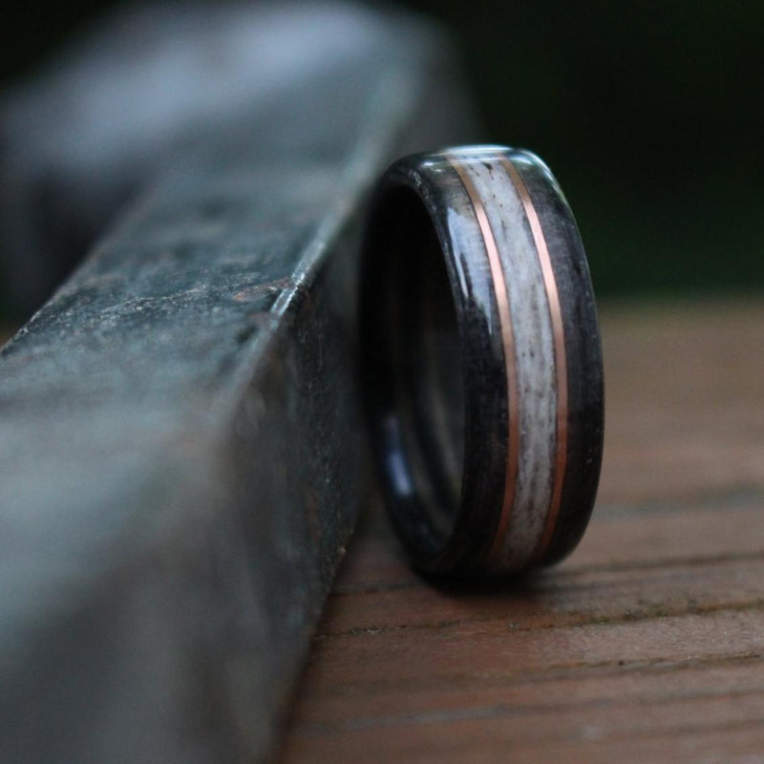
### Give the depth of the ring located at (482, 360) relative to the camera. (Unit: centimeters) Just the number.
8.8

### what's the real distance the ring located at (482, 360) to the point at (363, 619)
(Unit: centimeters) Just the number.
1.8

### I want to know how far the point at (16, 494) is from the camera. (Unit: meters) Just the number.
0.077

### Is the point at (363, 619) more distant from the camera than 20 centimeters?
No.

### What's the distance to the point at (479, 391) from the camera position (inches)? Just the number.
3.5

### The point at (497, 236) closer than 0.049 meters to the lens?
No.

